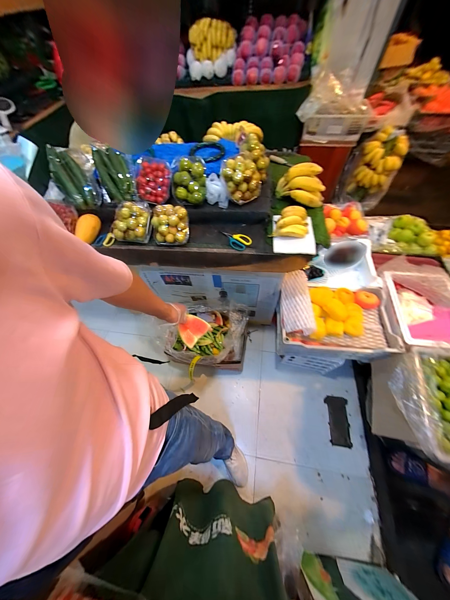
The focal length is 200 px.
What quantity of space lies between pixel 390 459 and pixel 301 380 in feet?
1.745

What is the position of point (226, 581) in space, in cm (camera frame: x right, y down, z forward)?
(0.4, 72.9, 51.4)

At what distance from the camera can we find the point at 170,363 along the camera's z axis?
4.619 feet

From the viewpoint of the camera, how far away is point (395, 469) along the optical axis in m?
0.990

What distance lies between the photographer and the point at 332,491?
1021 mm

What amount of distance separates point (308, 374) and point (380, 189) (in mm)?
1818

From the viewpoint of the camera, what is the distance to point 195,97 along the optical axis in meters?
1.622

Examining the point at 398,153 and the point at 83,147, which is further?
the point at 398,153

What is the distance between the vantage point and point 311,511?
975mm

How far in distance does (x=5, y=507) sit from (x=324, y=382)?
1436mm

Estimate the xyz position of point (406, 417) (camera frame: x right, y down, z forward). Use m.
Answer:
(0.681, 0.443, 0.746)

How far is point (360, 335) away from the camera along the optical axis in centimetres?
96.9

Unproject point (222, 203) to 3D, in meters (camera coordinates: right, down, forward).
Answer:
(-0.010, -0.374, 0.774)

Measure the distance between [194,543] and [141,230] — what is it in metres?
1.093

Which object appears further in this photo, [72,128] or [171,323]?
[72,128]

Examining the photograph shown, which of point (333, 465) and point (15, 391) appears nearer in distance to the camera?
point (15, 391)

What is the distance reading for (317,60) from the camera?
52.43 inches

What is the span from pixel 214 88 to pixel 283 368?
2.196 meters

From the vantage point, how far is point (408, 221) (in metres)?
1.380

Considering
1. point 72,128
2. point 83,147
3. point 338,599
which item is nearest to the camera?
point 338,599

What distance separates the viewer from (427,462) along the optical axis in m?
1.004

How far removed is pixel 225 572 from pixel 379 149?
101.60 inches

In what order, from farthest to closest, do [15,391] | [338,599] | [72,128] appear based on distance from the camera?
1. [72,128]
2. [338,599]
3. [15,391]
